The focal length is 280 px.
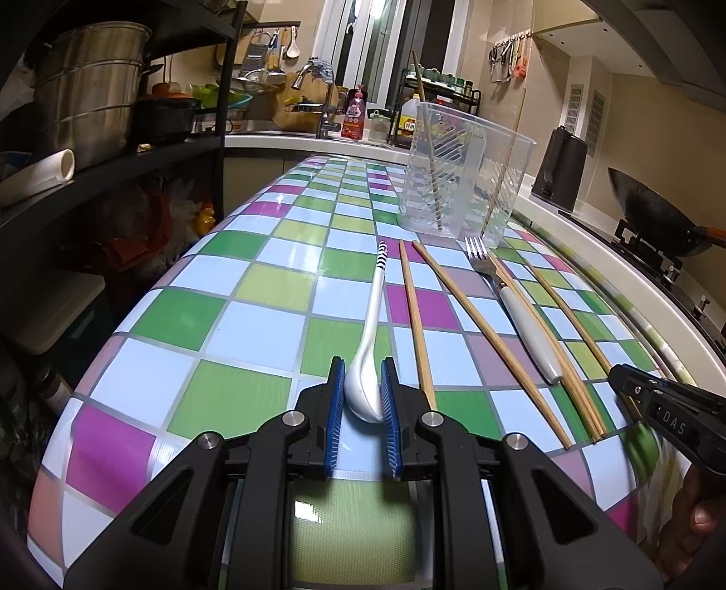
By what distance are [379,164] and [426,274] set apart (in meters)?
0.56

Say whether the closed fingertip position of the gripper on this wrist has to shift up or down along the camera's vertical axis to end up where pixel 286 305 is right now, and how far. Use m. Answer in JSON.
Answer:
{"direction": "up", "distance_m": 0.028}

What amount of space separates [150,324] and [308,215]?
21.7 centimetres

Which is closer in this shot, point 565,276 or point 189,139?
point 565,276

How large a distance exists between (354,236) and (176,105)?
65.7 cm

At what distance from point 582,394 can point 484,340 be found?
8.2 centimetres

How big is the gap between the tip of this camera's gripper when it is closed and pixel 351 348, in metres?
0.02

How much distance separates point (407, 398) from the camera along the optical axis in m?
0.09

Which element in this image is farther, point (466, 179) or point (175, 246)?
point (175, 246)

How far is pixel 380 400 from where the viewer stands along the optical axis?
0.361 feet

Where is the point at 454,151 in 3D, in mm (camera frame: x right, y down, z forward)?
(104, -165, 278)

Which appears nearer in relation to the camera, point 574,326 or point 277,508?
point 277,508

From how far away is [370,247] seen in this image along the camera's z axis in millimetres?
263

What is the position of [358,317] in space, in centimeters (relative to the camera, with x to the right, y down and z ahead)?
(-0.4, 1.4, 17.2)

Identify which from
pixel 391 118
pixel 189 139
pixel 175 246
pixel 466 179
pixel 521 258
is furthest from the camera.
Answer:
pixel 391 118

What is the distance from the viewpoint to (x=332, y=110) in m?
1.09

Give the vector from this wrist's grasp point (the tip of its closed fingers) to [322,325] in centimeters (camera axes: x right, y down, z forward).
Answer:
(-2.4, -1.7, 2.9)

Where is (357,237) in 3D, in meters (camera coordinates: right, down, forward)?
(-0.006, -0.059, 0.278)

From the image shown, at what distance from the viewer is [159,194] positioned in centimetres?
54.7

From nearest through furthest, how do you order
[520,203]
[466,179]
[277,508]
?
[277,508] < [466,179] < [520,203]

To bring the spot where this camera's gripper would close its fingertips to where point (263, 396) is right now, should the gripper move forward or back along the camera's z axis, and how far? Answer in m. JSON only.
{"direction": "back", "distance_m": 0.019}

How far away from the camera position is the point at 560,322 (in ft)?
0.69

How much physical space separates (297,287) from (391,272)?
0.08m

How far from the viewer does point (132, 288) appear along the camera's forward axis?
527 mm

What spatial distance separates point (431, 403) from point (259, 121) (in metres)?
1.51

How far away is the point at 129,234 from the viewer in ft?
1.60

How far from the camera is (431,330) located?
17.4cm
